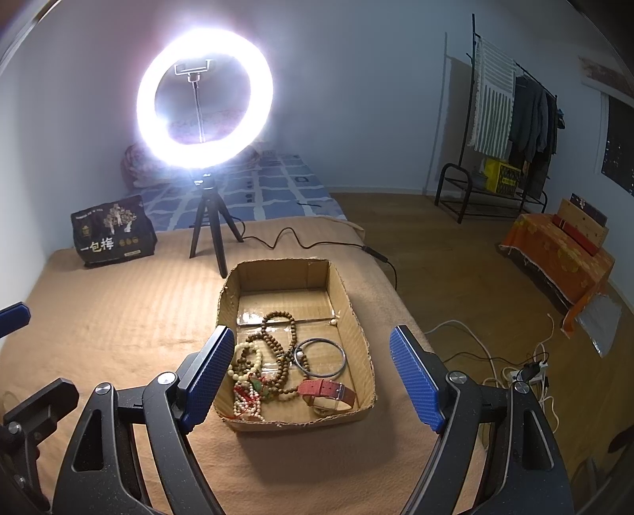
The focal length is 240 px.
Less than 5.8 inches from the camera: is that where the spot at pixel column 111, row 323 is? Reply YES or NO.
NO
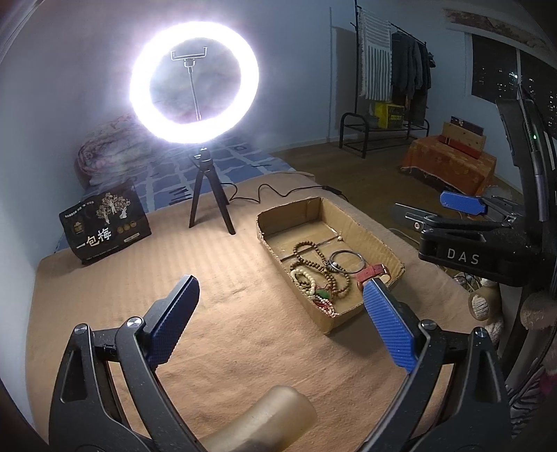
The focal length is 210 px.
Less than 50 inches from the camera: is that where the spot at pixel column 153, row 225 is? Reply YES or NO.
YES
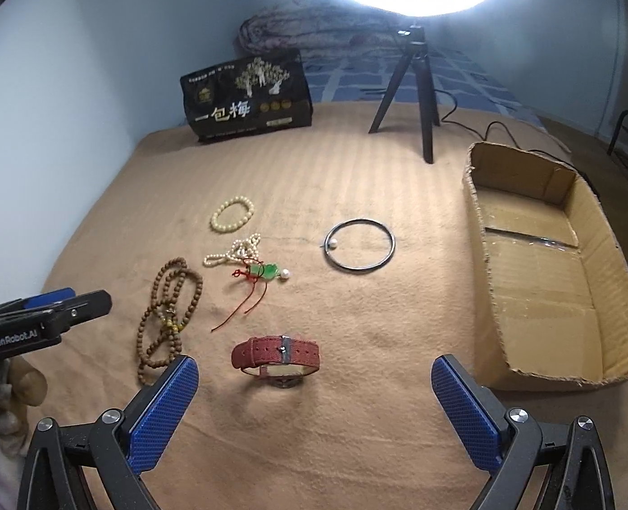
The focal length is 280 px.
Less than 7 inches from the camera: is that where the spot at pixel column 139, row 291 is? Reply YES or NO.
NO
